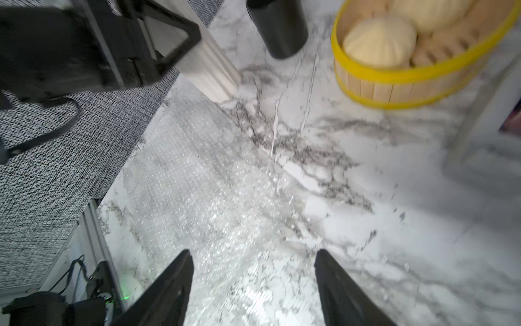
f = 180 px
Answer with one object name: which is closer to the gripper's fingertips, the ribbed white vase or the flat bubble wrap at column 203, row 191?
ribbed white vase
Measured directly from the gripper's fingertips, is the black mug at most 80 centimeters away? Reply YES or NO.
YES
